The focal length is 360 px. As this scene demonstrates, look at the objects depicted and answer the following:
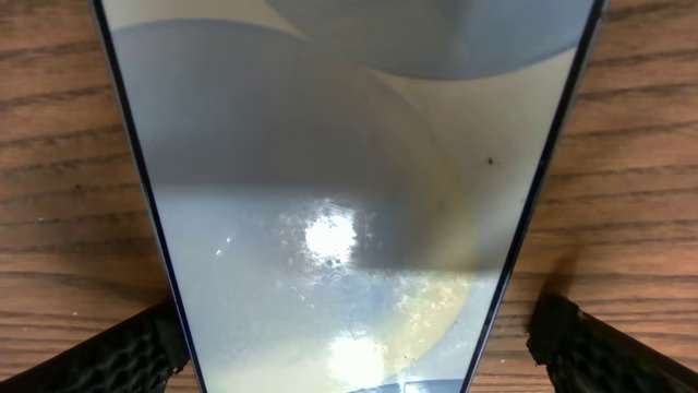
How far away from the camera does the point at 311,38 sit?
2.40 inches

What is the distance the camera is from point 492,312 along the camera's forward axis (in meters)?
0.10

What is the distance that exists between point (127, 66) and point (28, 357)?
0.325 feet

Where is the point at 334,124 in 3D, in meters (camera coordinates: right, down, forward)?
(-0.003, -0.014, 0.069)

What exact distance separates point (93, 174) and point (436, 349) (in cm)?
9.7

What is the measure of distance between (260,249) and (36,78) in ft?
0.17

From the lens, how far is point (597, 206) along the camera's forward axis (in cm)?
7.8

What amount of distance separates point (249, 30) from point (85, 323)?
9.2cm

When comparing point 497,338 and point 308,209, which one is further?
point 497,338

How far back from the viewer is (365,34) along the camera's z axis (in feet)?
0.20

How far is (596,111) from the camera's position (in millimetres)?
68

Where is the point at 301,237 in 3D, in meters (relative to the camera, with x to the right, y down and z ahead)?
(-0.011, 0.009, 0.082)

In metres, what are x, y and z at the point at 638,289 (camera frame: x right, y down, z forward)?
(0.075, 0.024, 0.091)

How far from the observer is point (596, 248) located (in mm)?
84

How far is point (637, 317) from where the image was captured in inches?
3.79

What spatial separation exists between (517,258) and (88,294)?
109mm

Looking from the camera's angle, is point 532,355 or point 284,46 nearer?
point 284,46

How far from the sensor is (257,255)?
84mm

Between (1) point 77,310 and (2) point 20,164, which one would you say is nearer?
(2) point 20,164

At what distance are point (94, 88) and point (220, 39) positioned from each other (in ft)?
0.09

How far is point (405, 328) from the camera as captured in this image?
97 millimetres
